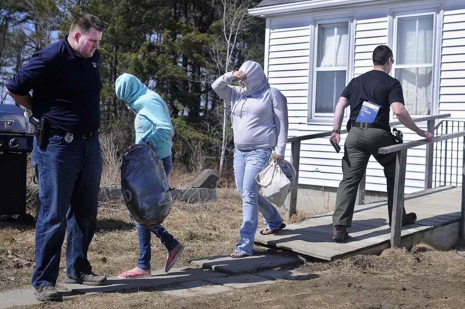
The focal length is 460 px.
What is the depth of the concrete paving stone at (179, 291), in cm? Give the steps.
Edge pixels: (161, 289), (197, 295)
Physical size ~ 26.6 cm
Size in pixels = sqrt((197 - 161)**2 + (295 - 289)**2) = 36 px
Distance from the camera = focal length * physical size / size in pixels = 460 * 26.6 / 36 = 339.9 cm
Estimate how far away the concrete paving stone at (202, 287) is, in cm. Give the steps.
Edge pixels: (181, 284), (230, 289)
Physical size ~ 37.6 cm
Size in pixels = sqrt((230 - 181)**2 + (289 - 284)**2) = 49 px
Distance from the camera = focal length * physical size / size in pixels = 460 * 37.6 / 49 = 353.0 cm
